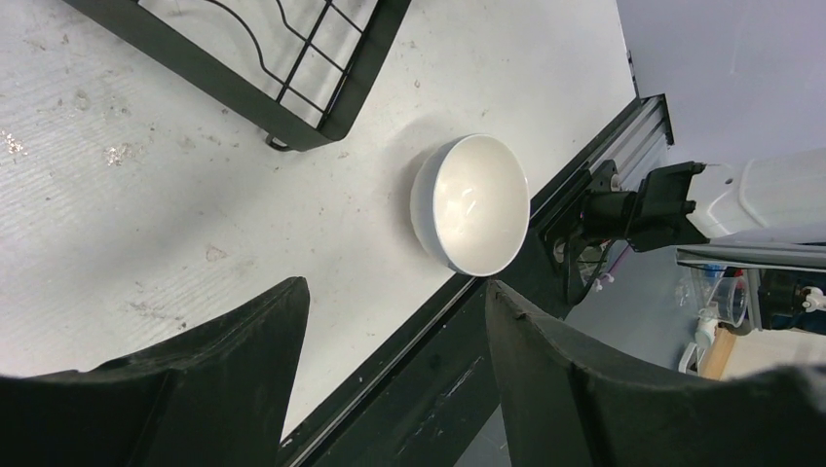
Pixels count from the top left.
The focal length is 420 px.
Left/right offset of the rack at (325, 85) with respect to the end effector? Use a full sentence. The side-to-side move that centers the gripper on the rack is 2.5in to the left.
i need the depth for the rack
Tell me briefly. The rack has a depth from the camera of 12.8in.
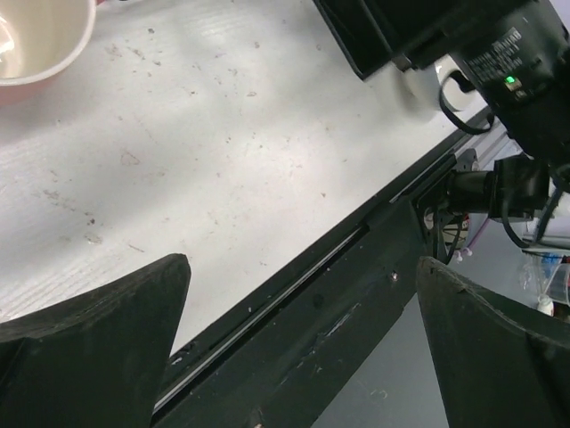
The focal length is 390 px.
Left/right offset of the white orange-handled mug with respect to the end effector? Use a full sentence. The side-to-side move that centers the gripper on the white orange-handled mug is 6.8in to the left.
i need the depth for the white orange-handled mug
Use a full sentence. The white orange-handled mug has a depth from the camera of 8.8in.
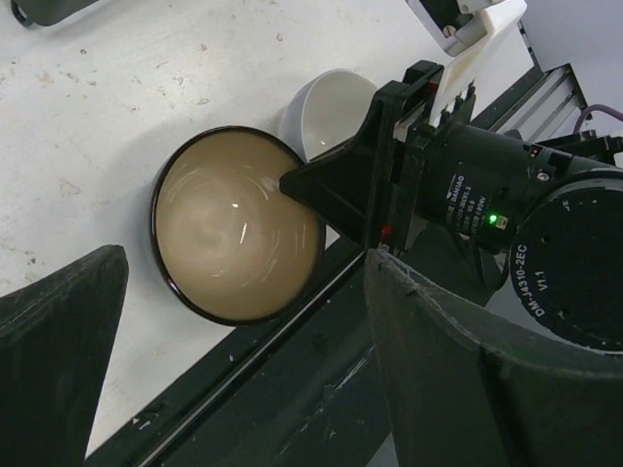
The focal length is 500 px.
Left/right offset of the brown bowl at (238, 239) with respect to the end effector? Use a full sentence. The side-to-side move that centers the gripper on the brown bowl at (238, 239) is 0.5in to the left.
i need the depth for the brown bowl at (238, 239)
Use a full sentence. The brown bowl at (238, 239) has a depth from the camera of 13.7in.
